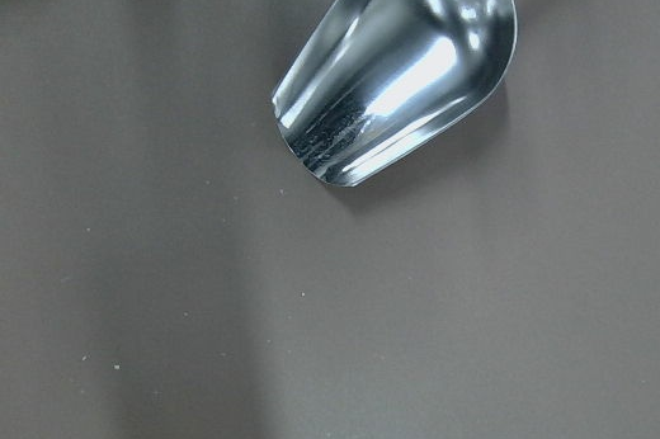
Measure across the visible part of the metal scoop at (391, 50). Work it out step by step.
Physical span ≈ 9.6 cm
Endpoints: (331, 6), (472, 110)
Span in the image = sqrt((472 - 331)^2 + (110 - 6)^2) = 175 px
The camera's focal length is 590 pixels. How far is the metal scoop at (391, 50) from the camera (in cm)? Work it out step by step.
Distance from the camera = focal length * physical span / span in the image = 590 * 9.6 / 175 = 32.4 cm
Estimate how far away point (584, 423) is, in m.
0.364
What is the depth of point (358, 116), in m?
0.331
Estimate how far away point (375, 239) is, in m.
0.354
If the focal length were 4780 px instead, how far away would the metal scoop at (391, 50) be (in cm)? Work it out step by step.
Distance from the camera = focal length * physical span / span in the image = 4780 * 9.6 / 175 = 262.2 cm
